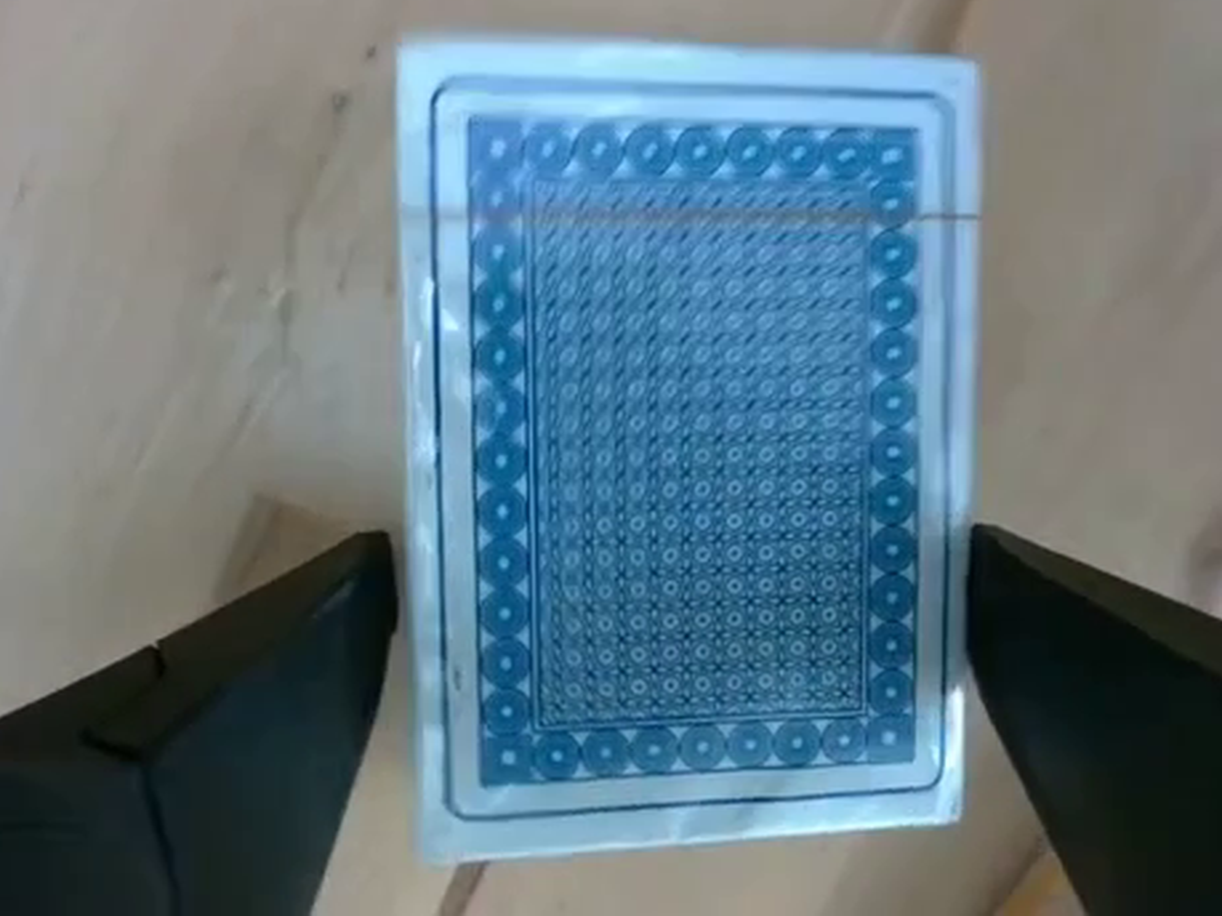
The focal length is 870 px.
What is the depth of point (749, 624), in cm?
9.6
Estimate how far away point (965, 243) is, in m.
0.097
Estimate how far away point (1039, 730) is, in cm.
8.9
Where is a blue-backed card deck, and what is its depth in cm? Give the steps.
Position in the image: (688, 209)
Edge pixels: (688, 49), (688, 840)
Size in the image = 840 - 49 = 791 px
Physical size ~ 8.7 cm
Distance = focal length * physical size / size in the image = 870 * 8.7 / 791 = 9.6 cm
